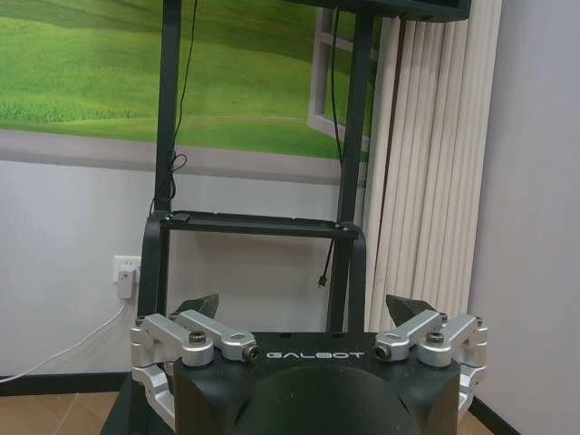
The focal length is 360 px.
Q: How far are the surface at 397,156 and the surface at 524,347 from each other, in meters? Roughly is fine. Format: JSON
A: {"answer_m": 0.64}
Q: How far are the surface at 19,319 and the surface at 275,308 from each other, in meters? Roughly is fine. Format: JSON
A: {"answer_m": 0.74}
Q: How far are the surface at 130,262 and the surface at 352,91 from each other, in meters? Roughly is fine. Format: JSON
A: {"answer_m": 0.80}
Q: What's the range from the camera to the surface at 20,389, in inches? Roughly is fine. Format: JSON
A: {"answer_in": 40}
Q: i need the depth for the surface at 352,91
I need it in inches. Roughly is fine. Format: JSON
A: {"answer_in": 39}
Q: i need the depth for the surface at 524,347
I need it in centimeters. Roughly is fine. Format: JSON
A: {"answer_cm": 98}
